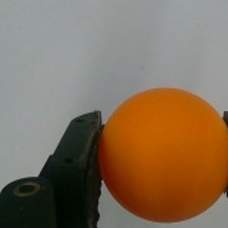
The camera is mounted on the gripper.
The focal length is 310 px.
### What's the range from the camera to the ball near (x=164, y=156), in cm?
Approximately 7.0 centimetres

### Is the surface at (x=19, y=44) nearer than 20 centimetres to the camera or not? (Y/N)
N

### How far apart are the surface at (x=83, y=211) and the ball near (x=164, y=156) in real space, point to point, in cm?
Approximately 2.3 centimetres

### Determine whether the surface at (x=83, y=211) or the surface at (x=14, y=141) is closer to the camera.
The surface at (x=83, y=211)

